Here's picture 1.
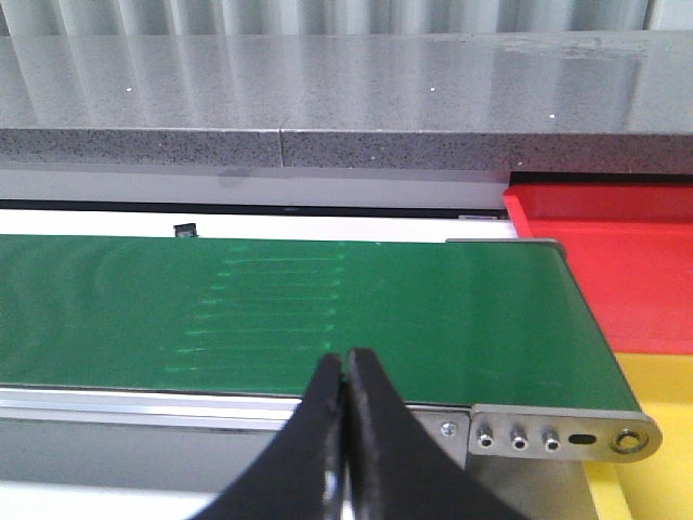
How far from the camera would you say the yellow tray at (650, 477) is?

From the viewpoint of this photo, the yellow tray at (650, 477) is 0.281 metres away.

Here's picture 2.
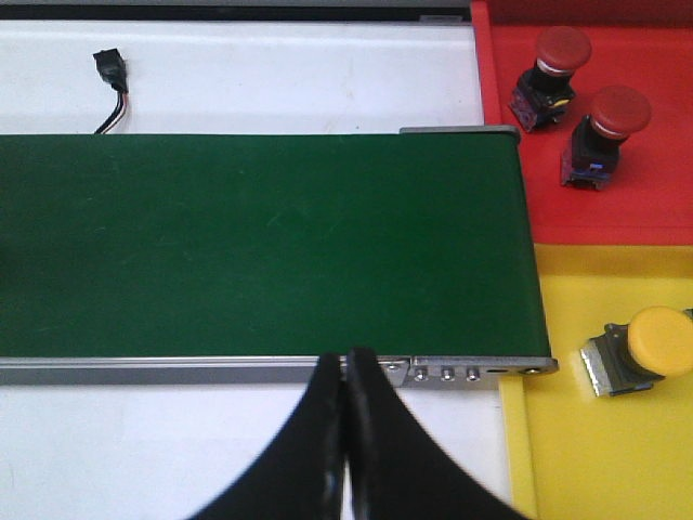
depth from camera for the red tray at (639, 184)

From where the picture was taken, the red tray at (639, 184) is about 0.411 metres away.

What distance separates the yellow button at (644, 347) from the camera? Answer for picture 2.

The estimated depth of the yellow button at (644, 347) from the camera is 0.284 metres.

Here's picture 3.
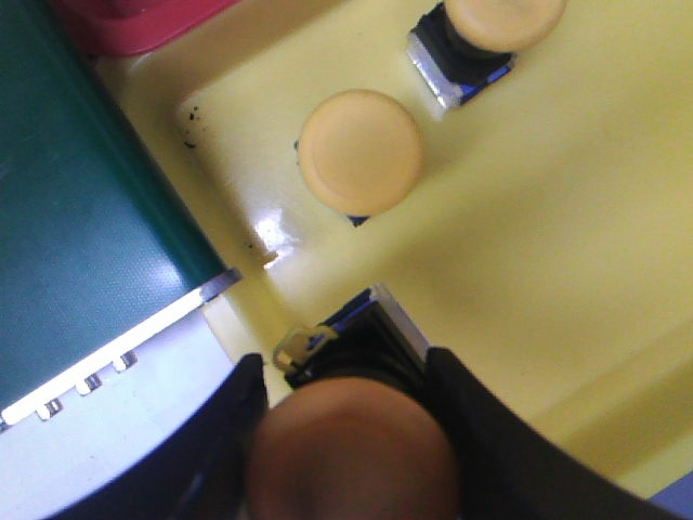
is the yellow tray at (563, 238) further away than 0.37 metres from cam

No.

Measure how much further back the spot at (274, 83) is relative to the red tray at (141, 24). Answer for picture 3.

Along the viewing axis, the spot at (274, 83) lies beyond the red tray at (141, 24) by 0.033 metres.

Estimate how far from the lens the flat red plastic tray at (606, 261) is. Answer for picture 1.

The distance between the lens and the flat red plastic tray at (606, 261) is 0.465 metres.

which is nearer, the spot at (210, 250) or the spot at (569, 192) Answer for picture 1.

Weighing the spot at (210, 250) against the spot at (569, 192) for camera distance, the nearer is the spot at (210, 250).

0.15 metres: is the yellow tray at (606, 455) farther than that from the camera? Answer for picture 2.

Yes.

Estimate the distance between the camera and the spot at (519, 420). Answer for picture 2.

The camera is separated from the spot at (519, 420) by 0.316 metres.

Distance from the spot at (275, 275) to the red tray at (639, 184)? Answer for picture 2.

The estimated distance from the spot at (275, 275) to the red tray at (639, 184) is 0.290 metres.

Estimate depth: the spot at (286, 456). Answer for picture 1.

The depth of the spot at (286, 456) is 0.075 metres.

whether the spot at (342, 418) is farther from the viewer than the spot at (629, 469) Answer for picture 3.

No.

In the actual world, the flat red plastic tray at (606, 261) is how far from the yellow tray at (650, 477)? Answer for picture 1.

The real-world distance between the flat red plastic tray at (606, 261) and the yellow tray at (650, 477) is approximately 0.223 metres.

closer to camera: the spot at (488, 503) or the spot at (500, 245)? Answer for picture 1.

The spot at (488, 503) and the spot at (500, 245) differ in depth, and the closer of them is the spot at (488, 503).

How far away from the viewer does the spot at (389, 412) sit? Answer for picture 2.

Relative to the camera, the spot at (389, 412) sits at a depth of 0.086 metres.

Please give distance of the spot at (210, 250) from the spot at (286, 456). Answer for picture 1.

The Euclidean distance from the spot at (210, 250) to the spot at (286, 456) measures 0.305 metres.

